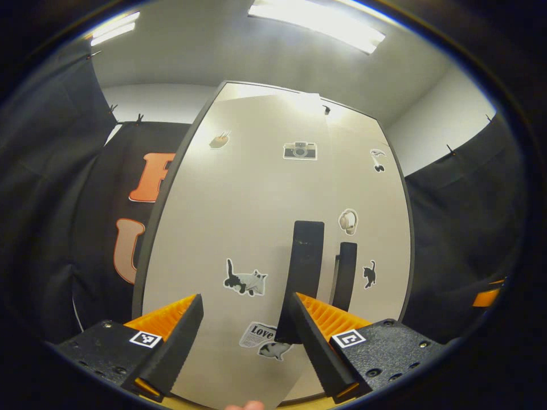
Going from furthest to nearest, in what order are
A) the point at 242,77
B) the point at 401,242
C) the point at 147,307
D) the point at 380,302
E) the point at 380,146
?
the point at 242,77 → the point at 380,146 → the point at 401,242 → the point at 380,302 → the point at 147,307

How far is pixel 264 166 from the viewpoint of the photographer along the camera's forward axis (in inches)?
12.37

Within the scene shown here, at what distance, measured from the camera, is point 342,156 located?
1.218ft

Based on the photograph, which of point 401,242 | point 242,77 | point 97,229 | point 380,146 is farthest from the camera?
point 242,77

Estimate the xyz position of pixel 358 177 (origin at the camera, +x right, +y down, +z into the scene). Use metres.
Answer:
(0.184, -0.067, 0.357)

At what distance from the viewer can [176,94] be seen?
146.9cm

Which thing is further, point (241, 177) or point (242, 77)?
point (242, 77)

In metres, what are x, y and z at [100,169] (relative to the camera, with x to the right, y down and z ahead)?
(-0.893, -0.221, 0.611)

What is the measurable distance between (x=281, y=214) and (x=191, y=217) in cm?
14.0

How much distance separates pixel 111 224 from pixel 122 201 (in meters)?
0.137

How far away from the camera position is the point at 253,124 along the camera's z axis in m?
0.360

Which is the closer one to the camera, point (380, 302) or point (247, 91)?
point (380, 302)

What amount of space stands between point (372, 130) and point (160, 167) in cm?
92.4

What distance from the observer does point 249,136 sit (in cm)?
34.0

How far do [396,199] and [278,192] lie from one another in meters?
0.287

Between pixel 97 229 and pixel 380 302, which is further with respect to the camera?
pixel 97 229

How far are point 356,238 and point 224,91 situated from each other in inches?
21.06

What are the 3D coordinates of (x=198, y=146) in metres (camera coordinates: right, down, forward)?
(-0.141, -0.130, 0.310)

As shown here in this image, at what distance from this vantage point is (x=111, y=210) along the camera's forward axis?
1.967 ft

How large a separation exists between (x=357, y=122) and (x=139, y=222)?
937 mm

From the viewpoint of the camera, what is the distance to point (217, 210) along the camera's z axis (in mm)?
268

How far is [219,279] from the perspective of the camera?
8.97 inches

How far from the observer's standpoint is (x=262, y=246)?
0.258m
